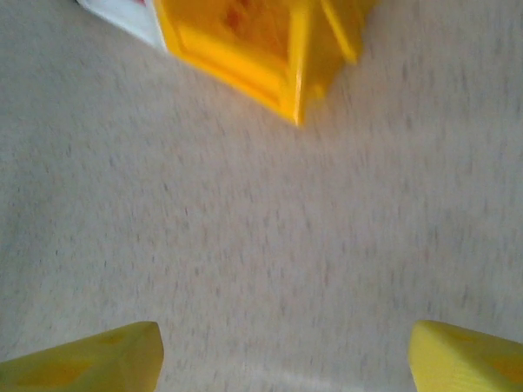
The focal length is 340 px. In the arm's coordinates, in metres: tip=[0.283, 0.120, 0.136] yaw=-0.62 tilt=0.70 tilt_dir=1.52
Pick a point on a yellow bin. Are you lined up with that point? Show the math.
Yellow bin: at (260, 43)
Where the gripper would land if it went straight down: (369, 288)
Gap right in the picture: about -0.054 m
Gap up in the picture: about 0.153 m
Picture right, in the arm's axes = (cos(yaw), sin(yaw)) = (cos(-0.62), sin(-0.62)) = (0.814, -0.581)
Picture up, in the arm's axes = (-sin(yaw), cos(yaw)) = (0.581, 0.814)
Move = gap right * picture right + gap up * picture up = -0.054 * (0.814, -0.581) + 0.153 * (0.581, 0.814) = (0.045, 0.156) m
Goal = tip + move = (0.283, 0.120) + (0.045, 0.156) = (0.328, 0.276) m
Distance to move = sqrt(0.045^2 + 0.156^2) = 0.162 m
Lined up (within 0.02 m)? 0.162 >= 0.02, so no
